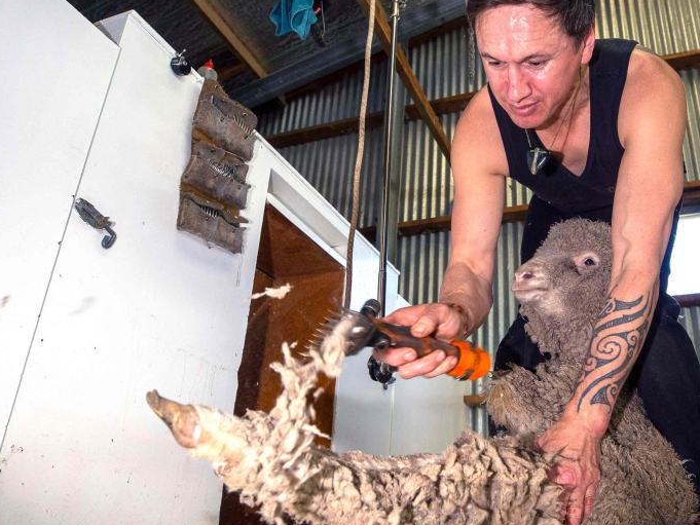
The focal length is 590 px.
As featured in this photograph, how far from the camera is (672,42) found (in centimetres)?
652

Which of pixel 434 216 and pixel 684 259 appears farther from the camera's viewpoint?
pixel 434 216

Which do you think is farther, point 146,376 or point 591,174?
point 146,376

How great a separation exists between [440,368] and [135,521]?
1359 mm

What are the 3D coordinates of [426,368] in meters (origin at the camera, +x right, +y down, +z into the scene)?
(0.16, 0.22, 1.18)

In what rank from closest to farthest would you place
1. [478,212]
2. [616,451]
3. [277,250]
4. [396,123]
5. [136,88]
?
[616,451], [478,212], [136,88], [277,250], [396,123]

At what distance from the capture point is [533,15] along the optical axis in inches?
56.6

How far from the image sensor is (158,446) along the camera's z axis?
212 cm

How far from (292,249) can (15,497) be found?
2.14m

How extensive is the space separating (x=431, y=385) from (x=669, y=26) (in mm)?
5116

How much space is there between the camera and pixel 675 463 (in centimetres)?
128

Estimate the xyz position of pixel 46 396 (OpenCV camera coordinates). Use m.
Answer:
(-0.88, 0.39, 1.74)

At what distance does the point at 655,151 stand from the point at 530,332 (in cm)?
55

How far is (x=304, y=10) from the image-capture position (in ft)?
12.8

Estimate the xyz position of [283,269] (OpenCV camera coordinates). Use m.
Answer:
(-0.43, 0.05, 3.82)

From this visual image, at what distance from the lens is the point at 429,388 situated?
4753 millimetres

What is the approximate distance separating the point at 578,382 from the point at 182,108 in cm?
194

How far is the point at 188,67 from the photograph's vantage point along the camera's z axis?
2.49 metres

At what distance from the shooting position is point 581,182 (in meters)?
1.69

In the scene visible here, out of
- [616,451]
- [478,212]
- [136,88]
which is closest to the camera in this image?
[616,451]

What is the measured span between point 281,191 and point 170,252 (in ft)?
3.32

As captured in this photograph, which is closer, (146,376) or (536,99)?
(536,99)

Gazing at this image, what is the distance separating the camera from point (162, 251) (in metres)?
2.28
